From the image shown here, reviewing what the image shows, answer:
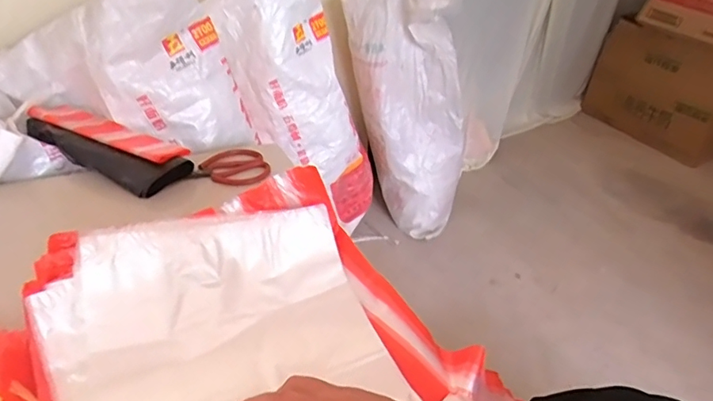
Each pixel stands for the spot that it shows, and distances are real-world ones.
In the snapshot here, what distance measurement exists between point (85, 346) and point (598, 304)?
1.317 metres

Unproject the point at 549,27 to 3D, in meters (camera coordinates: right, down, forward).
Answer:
(0.761, -0.683, 1.985)

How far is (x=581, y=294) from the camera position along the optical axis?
4.642ft

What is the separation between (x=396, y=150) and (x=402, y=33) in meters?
0.315

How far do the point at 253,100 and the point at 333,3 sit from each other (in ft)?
1.652

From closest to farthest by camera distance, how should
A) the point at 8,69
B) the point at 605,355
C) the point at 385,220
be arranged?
the point at 8,69
the point at 605,355
the point at 385,220

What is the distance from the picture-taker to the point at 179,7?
35.74 inches

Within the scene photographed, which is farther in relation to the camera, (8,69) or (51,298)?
(8,69)

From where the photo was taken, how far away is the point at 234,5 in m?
1.068

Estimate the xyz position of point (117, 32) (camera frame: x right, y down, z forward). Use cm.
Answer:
(-41.6, -29.2, 87.5)

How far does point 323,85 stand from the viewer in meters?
1.167

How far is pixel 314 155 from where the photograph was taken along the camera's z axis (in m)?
1.240

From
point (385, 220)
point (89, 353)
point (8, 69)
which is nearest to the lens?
point (89, 353)

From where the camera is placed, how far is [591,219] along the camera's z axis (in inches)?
66.95

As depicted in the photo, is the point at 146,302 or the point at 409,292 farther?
the point at 409,292

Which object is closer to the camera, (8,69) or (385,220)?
(8,69)

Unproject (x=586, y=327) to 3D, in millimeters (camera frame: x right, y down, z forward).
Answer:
(604, 333, 1320)

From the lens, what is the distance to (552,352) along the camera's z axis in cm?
119.7

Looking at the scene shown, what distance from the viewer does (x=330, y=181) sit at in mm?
1296

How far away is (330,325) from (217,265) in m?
0.133

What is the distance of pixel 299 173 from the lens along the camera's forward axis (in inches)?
22.57

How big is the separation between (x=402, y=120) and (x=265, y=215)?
34.35 inches

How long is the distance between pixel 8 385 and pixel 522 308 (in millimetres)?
1118
